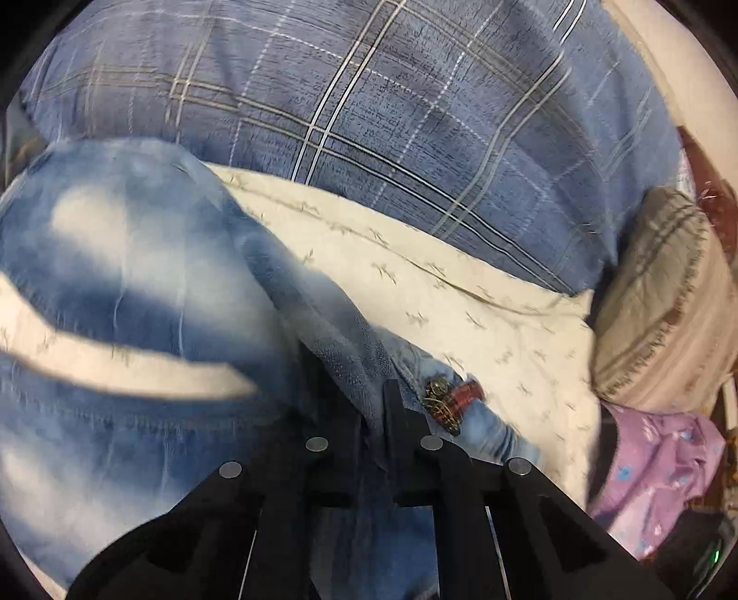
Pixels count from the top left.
Query: What depth would a depth sensor at the camera report for the spot at pixel column 572, row 482 in mm? Answer in a sentence.
Result: I'd say 241 mm.
Query: Check if the spot at pixel column 508, row 269 is closer to camera than the spot at pixel column 568, row 176. Return a boolean.
Result: false
Query: How far does the spot at pixel column 487, row 192 lie from the point of view of this shot in mm? Tell me briefly.
Result: 183 mm from the camera.
Query: Checking: how far is the spot at pixel column 175, row 324 from my camera right now in mm? Tell me briefly.
Result: Roughly 126 mm from the viewpoint.
Query: Estimate the real-world distance between the spot at pixel column 330, row 356 and the spot at pixel column 487, row 192. (Unit: mm) Tell me briefly.
Result: 163 mm or so.
Query: Along the viewing direction, how far away is the spot at pixel column 330, row 356 in mm? Tell me briefly.
Result: 113 mm.
Query: How far does the spot at pixel column 385, row 177 lie from the point of view of this shot in mm? Tell me briefly.
Result: Roughly 178 mm from the viewpoint.
